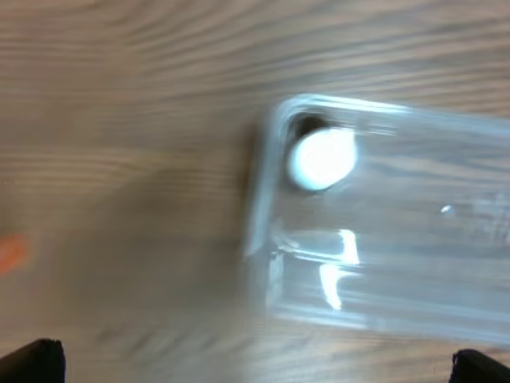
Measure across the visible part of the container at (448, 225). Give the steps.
Physical size ~ 18.7 cm
Edge pixels: (443, 336), (471, 117)
Size in pixels = sqrt((471 - 443)**2 + (336 - 117)**2) = 221 px
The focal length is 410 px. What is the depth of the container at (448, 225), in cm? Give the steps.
Distance = focal length * physical size / size in pixels = 410 * 18.7 / 221 = 34.7 cm
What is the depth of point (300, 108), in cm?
31.6
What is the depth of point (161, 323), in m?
0.354
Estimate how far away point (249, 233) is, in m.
0.336
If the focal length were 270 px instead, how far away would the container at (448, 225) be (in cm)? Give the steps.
Distance = focal length * physical size / size in pixels = 270 * 18.7 / 221 = 22.8 cm
